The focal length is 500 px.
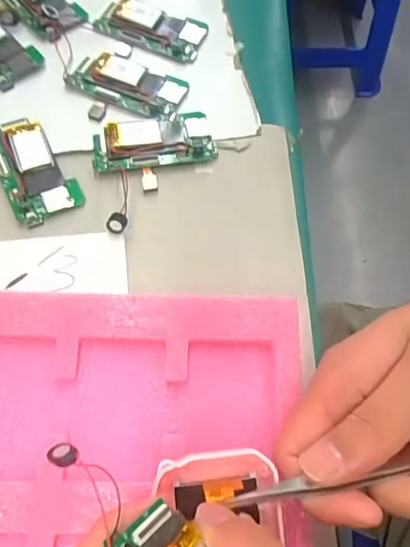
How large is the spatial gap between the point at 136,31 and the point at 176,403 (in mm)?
253

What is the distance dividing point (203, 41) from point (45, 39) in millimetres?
107

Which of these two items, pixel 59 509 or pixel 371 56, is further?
pixel 371 56

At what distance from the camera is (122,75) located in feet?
1.07

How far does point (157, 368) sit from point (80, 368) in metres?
0.04

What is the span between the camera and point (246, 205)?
0.30 m

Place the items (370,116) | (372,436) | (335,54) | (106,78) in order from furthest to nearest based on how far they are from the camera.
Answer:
(370,116)
(335,54)
(106,78)
(372,436)

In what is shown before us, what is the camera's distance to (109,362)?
252 mm

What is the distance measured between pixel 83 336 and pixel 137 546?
11.1cm

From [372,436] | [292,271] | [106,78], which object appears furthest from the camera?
[106,78]

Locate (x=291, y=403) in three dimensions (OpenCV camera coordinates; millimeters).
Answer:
(42, 63, 238)

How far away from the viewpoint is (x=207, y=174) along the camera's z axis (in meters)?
0.31

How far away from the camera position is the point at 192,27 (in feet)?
1.16

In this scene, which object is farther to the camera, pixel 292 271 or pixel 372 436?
pixel 292 271

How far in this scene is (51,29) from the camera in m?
0.34

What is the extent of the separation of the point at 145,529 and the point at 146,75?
0.27m

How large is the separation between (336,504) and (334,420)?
0.03m

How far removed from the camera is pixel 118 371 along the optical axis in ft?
0.82

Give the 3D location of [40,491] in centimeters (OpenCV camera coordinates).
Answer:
(-7.2, 9.6, 22.1)

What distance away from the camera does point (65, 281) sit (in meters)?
0.28

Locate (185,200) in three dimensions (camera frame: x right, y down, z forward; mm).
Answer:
(-11, -44, 303)

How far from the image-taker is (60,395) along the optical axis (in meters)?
0.24

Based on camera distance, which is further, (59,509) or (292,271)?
(292,271)
